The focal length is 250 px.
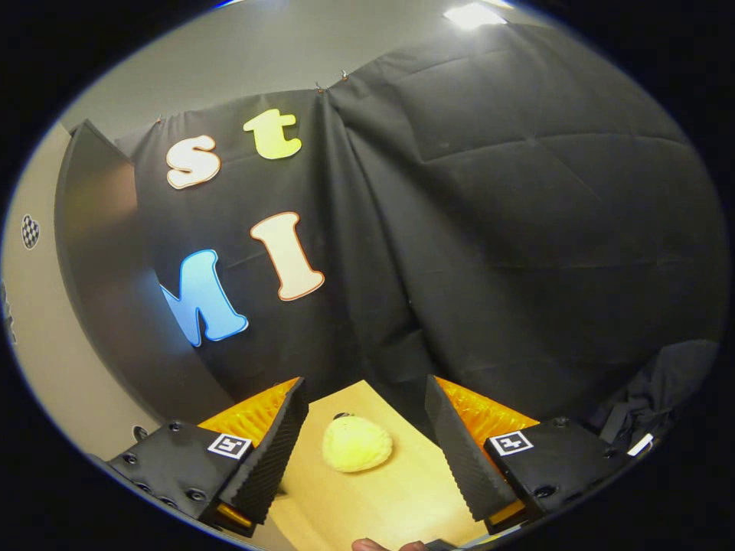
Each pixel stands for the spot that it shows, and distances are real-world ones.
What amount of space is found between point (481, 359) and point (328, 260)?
62.6cm

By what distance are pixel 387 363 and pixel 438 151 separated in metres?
0.865

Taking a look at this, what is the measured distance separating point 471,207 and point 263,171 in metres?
0.676

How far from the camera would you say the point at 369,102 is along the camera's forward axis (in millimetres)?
666

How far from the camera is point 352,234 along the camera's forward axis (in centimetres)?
82.8

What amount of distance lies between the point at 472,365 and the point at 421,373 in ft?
0.790

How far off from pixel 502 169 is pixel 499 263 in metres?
0.277

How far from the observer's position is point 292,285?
764 millimetres

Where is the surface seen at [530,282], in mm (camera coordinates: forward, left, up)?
(519, -414, -16)

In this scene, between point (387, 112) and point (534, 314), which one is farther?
point (387, 112)

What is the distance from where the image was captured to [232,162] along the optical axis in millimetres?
652

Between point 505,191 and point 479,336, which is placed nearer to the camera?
point 505,191

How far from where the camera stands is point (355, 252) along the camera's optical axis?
32.95 inches

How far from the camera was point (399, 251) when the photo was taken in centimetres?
74.6

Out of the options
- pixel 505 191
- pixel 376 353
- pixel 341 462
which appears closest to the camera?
pixel 341 462

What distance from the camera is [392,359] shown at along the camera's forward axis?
0.889 meters

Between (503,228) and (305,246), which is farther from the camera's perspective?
(305,246)

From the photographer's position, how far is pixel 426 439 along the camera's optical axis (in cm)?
46.8

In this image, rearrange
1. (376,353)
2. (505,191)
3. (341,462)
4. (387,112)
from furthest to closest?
(376,353), (387,112), (505,191), (341,462)

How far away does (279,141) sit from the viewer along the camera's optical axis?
28.97 inches

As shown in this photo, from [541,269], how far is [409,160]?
0.508 meters

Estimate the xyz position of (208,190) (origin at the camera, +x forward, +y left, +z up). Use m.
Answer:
(0.612, 0.505, 0.314)

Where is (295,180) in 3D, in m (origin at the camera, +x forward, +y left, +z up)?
(0.770, 0.253, 0.383)
